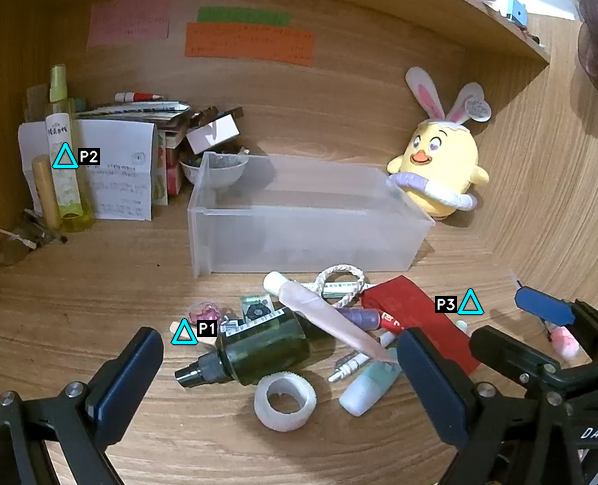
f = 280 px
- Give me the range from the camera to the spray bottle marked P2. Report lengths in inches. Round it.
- 9 inches
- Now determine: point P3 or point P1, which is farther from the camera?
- Point P3
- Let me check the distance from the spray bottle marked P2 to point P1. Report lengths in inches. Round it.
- 10 inches
